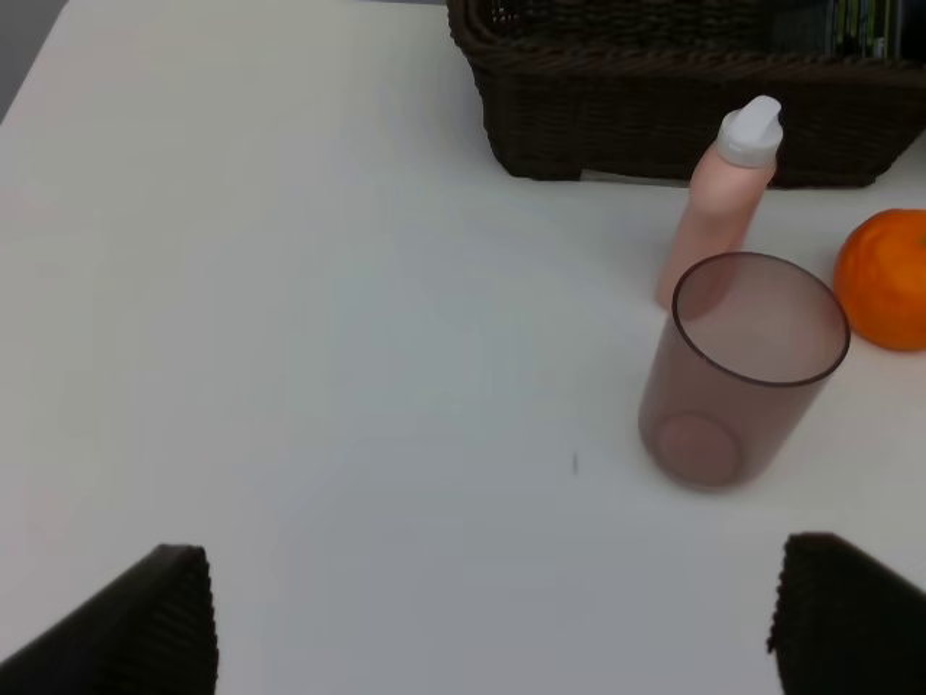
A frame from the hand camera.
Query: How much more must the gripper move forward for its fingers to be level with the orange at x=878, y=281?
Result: I'd say 31.1 centimeters.
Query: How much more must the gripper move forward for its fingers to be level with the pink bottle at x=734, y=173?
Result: I'd say 30.0 centimeters.
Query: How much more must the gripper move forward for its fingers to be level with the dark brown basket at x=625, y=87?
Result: I'd say 37.1 centimeters.
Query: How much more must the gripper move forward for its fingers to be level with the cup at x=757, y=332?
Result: I'd say 24.9 centimeters.
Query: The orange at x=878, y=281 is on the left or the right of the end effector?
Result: Right, no doubt.
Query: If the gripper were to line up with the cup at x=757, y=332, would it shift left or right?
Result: Right, I think.
